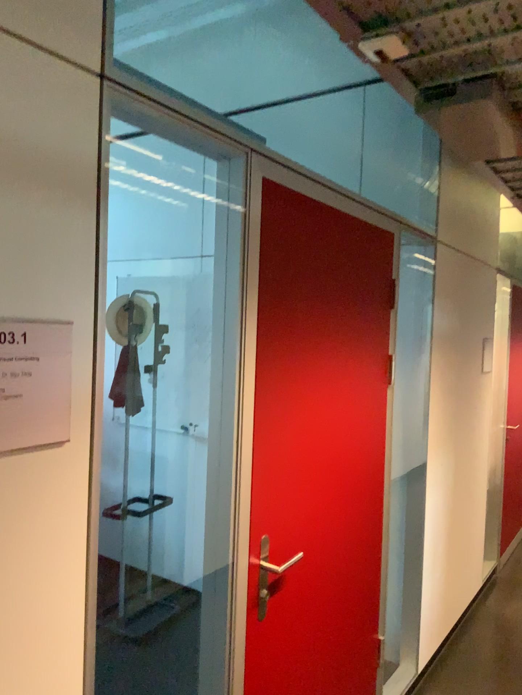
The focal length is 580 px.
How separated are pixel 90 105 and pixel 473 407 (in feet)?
9.73

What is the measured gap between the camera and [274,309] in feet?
5.17

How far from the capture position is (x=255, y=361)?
151 centimetres

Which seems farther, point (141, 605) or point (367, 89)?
point (141, 605)

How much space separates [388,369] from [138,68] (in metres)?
2.47

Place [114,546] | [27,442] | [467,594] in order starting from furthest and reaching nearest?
[114,546]
[467,594]
[27,442]

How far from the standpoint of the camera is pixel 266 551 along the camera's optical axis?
1.58 m

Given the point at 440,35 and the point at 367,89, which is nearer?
the point at 440,35

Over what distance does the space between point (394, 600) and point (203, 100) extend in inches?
117

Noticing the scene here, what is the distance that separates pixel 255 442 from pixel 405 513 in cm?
154

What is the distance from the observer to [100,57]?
1.05m

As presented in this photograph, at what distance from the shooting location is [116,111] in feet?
3.64

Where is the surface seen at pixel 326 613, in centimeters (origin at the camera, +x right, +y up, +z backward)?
(22, -90, -189)

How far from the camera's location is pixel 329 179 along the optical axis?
2.97 m

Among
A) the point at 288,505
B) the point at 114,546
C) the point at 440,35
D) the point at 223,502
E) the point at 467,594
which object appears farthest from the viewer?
the point at 114,546

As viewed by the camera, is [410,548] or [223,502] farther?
[410,548]

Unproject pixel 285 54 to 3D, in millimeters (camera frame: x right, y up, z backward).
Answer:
(141, 1582, -3195)

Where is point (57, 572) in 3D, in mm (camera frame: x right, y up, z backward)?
(-359, -412, -1021)

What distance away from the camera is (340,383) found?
1.91m

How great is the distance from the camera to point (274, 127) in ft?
10.6

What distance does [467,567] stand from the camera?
11.7ft

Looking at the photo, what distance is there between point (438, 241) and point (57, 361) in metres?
2.11

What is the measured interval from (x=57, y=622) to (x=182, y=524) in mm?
2609
